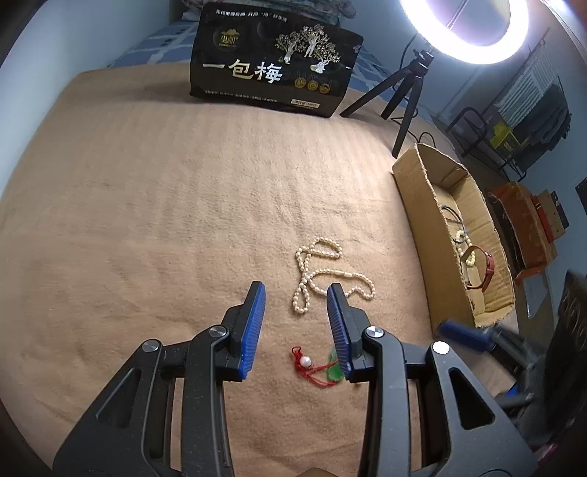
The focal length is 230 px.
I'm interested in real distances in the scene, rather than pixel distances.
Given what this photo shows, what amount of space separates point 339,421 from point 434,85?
2.211 meters

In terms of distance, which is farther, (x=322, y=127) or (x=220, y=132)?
(x=322, y=127)

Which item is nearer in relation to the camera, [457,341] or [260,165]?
[457,341]

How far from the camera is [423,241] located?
246mm

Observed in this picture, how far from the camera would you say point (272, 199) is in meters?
0.229

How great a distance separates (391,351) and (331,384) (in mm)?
128

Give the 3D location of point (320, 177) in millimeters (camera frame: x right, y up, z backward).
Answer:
(31, 65, -264)

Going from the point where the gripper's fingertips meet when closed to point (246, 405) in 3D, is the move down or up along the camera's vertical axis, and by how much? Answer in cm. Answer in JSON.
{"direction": "down", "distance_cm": 10.0}

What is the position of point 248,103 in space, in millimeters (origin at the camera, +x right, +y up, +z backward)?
(-69, 193, -296)

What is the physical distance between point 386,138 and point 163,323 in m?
0.438

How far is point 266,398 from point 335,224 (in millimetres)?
183

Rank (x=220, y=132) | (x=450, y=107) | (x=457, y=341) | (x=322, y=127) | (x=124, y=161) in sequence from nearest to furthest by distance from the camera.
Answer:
(x=457, y=341) < (x=124, y=161) < (x=220, y=132) < (x=322, y=127) < (x=450, y=107)

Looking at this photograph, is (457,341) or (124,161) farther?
(124,161)

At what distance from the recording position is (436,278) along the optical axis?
0.712 feet

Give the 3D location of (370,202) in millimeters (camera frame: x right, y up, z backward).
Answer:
(96, 36, -272)

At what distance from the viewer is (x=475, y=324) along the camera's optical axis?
0.156 meters

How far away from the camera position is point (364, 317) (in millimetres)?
90

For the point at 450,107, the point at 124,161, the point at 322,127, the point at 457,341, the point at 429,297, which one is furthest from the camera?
the point at 450,107

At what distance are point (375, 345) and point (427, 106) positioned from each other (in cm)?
225.7

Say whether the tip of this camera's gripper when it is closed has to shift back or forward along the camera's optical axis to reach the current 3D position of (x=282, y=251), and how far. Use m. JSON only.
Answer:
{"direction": "forward", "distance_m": 0.075}

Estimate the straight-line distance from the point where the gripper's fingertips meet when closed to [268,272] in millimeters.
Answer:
66

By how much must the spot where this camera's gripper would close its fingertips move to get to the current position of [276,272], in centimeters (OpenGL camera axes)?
(-1.6, 0.0, -6.4)

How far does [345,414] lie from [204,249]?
19.5 centimetres

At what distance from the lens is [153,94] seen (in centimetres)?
25.1

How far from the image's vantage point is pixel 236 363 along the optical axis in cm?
6.5

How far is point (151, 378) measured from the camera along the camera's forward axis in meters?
0.049

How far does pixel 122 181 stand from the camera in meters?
0.182
